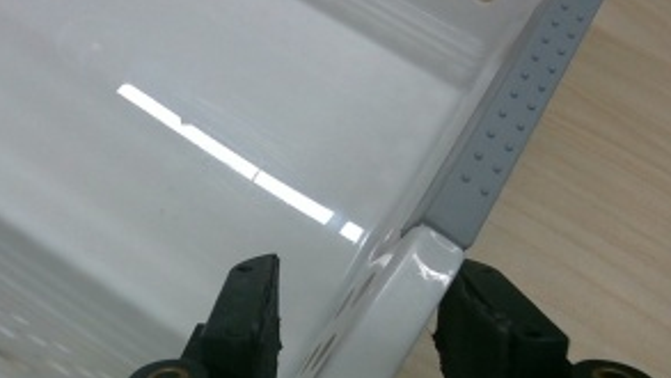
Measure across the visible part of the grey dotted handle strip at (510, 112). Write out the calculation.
Physical size ≈ 1.2 cm
Opposite edges: (487, 98), (534, 127)
Size in the image = sqrt((534 - 487)^2 + (127 - 98)^2) = 55 px
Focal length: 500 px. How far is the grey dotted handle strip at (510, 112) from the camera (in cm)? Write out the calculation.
Distance from the camera = focal length * physical size / size in the image = 500 * 1.2 / 55 = 10.9 cm
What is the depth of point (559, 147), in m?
0.202
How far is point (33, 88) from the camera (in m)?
0.187
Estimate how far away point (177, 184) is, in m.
0.180
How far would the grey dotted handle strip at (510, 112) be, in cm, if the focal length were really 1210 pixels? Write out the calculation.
Distance from the camera = focal length * physical size / size in the image = 1210 * 1.2 / 55 = 26.4 cm
